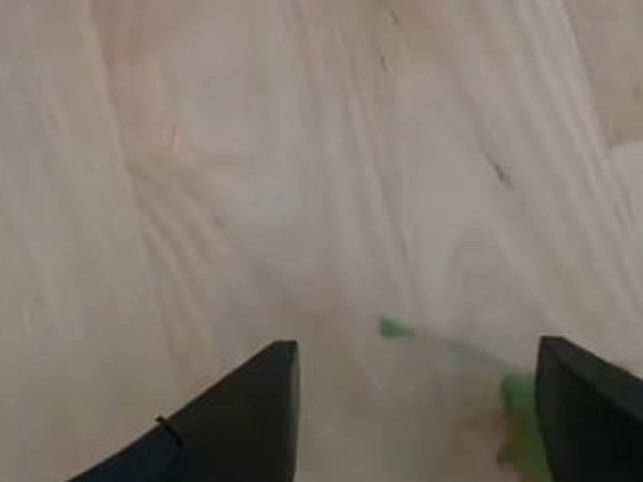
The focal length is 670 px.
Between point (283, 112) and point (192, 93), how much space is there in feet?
0.06

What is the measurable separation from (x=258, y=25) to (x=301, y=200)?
0.04m

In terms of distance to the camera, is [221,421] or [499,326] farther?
[499,326]

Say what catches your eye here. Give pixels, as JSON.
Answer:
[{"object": "strawberry", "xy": [532, 445]}]

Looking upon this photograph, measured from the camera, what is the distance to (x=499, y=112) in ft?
0.43

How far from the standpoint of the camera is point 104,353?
12.2 cm

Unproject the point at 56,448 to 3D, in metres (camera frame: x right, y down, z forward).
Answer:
(-0.047, 0.037, 0.119)

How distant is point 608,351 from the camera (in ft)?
0.41

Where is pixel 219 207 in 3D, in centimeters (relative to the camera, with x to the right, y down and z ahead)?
(-1.9, -0.6, 12.6)

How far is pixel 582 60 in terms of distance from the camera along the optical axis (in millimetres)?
133

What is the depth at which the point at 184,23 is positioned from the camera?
0.429 feet

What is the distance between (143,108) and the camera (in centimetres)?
12.8

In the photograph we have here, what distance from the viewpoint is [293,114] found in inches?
5.09

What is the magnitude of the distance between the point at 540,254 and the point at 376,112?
0.138 feet

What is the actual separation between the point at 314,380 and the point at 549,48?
0.264 ft

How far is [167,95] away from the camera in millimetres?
129
